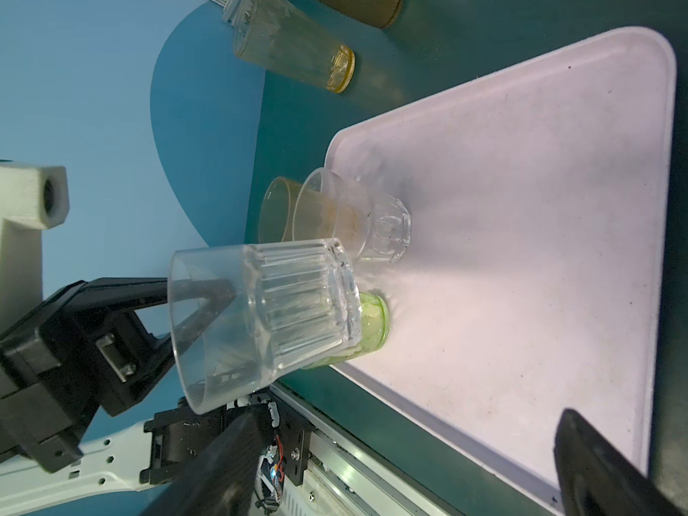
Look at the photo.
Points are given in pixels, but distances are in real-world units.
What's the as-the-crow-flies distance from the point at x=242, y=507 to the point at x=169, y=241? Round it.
73 centimetres
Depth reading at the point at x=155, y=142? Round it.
73 centimetres
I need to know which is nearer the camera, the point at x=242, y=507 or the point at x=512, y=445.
the point at x=242, y=507
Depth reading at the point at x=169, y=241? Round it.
75 centimetres
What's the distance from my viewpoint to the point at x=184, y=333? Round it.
18 centimetres
